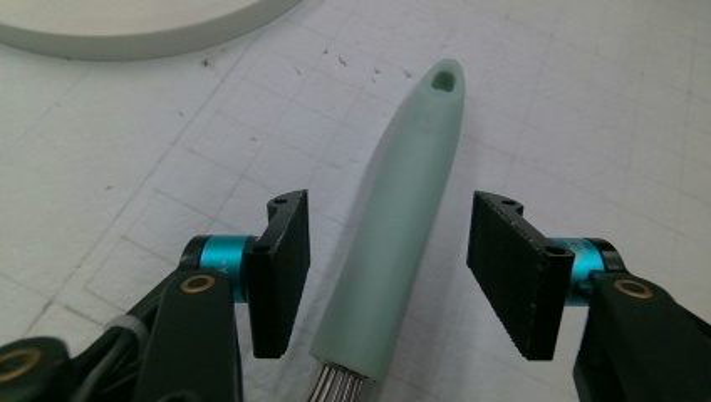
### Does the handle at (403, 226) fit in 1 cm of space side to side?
no

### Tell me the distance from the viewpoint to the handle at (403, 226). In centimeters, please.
11.6 cm

